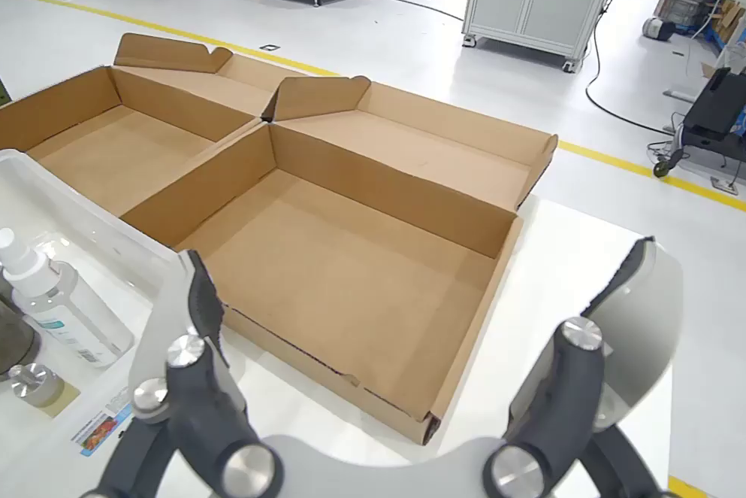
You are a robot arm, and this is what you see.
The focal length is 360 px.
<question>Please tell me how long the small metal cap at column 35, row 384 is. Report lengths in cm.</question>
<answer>close to 3.7cm</answer>
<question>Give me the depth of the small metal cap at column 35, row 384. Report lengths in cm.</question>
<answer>Approximately 23.7cm.</answer>
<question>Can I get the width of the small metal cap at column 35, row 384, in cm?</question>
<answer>roughly 2.6cm</answer>
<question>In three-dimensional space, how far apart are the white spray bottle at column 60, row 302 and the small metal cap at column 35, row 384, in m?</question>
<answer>Around 0.065m, point to point.</answer>
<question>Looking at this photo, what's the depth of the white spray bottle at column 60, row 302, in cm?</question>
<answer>About 23.4cm.</answer>
